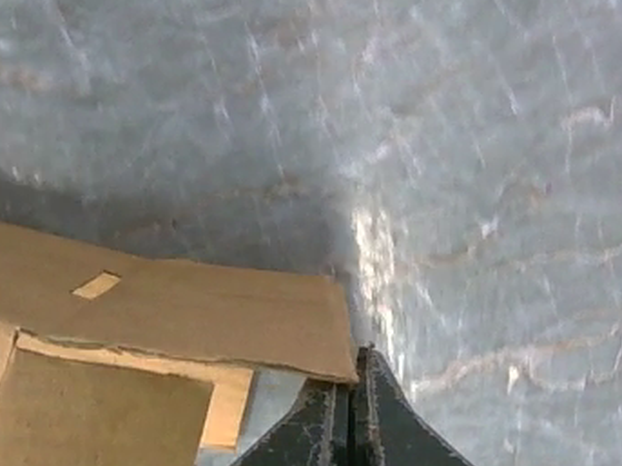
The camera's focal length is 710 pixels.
As for the spot at (x=227, y=352) and the spot at (x=506, y=379), the farther away is the spot at (x=506, y=379).
The distance between the lens and the spot at (x=8, y=126) is 196 millimeters.
Seen from the camera, the spot at (x=22, y=142) lies at a depth of 197 millimeters.
The distance from the camera to the spot at (x=320, y=225) is 202 millimeters.
From where the picture was taken, the spot at (x=552, y=245) is about 205 millimeters away.
The camera sees the spot at (x=501, y=211) at a depth of 204 millimeters.
